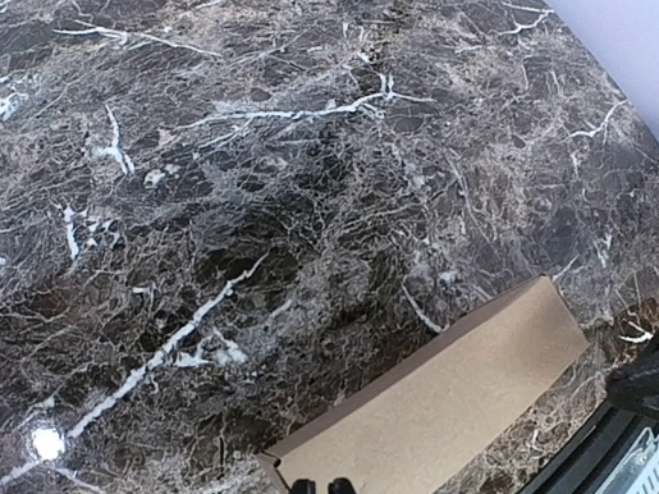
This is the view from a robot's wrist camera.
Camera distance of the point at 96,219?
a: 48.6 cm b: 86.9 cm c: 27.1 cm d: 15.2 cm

c

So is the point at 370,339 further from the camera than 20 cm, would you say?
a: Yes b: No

a

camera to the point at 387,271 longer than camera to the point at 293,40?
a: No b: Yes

a

